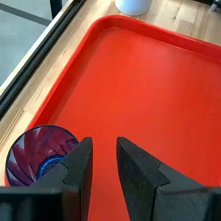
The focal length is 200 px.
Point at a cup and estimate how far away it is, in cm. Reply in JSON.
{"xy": [41, 154], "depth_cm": 25.7}
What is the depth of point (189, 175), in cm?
33.4
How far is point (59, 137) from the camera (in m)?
0.250
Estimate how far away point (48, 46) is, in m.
0.452
